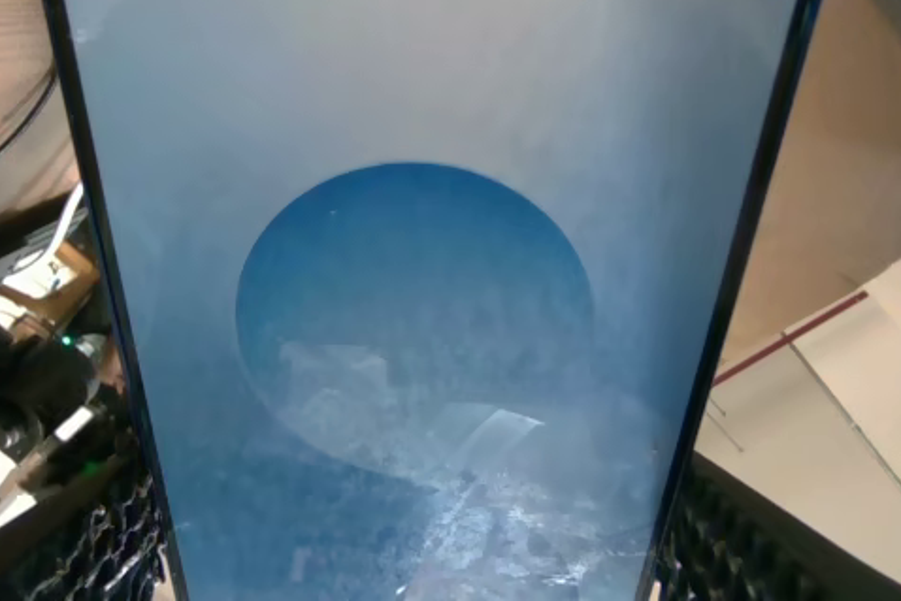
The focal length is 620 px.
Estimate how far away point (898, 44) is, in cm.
75.0
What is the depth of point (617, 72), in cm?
6.5
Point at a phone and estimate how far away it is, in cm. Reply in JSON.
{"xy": [428, 123], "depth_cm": 6.7}
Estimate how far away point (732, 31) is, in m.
0.06
